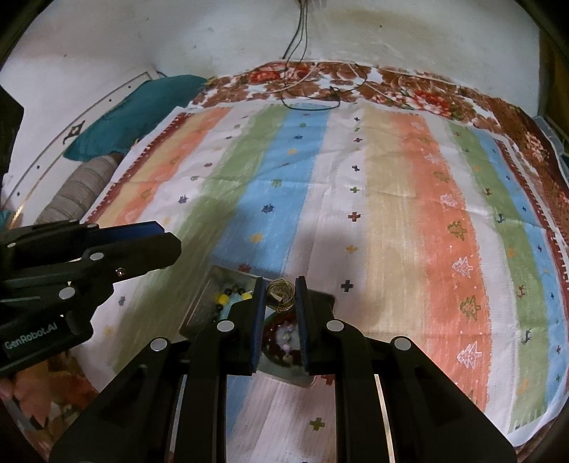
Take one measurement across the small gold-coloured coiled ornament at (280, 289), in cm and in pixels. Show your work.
True size ≈ 1.9 cm
Opposite edges: (280, 278), (280, 311)
Size in pixels = 311 - 278 = 33 px
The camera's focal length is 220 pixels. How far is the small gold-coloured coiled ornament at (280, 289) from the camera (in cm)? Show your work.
Distance = focal length × true size / size in pixels = 220 × 1.9 / 33 = 12.7 cm
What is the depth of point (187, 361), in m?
0.064
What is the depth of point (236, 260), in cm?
31.4
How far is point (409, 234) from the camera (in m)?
0.294
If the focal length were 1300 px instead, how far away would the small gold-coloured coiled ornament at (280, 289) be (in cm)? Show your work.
Distance = focal length × true size / size in pixels = 1300 × 1.9 / 33 = 74.8 cm
